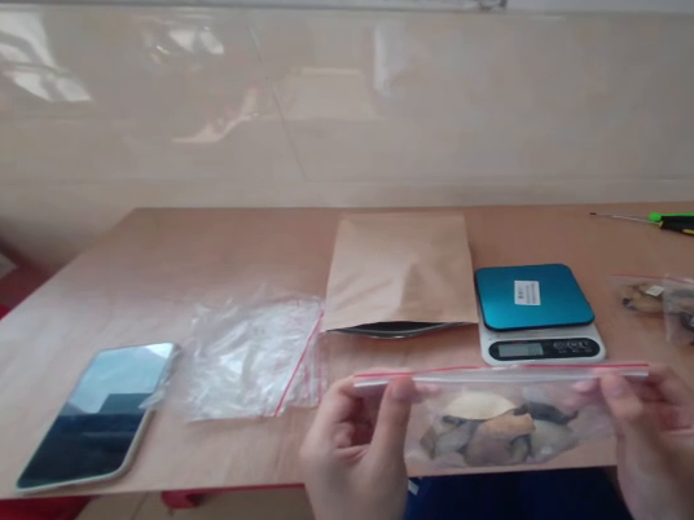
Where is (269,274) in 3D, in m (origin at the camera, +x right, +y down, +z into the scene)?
(-0.094, 0.026, 0.619)

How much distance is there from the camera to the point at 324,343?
501mm

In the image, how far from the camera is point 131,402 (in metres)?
0.476

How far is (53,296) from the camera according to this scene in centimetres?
66.1

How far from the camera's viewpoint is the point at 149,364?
1.709 feet

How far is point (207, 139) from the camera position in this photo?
2.485 ft

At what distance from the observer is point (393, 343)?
0.479 meters

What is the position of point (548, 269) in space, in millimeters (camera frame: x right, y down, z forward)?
(259, 18, 494)

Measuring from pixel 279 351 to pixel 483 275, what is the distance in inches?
10.30

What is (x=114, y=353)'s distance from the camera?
1.789 feet

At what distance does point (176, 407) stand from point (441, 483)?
292mm

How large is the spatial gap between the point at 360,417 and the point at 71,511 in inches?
40.71

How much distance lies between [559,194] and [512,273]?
0.238 m

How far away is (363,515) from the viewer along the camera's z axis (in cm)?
21.9

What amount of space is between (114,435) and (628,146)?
0.757m

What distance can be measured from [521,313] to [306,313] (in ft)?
0.846

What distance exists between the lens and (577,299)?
17.38 inches

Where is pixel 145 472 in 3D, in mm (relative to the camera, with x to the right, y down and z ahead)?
(-156, 236, 426)
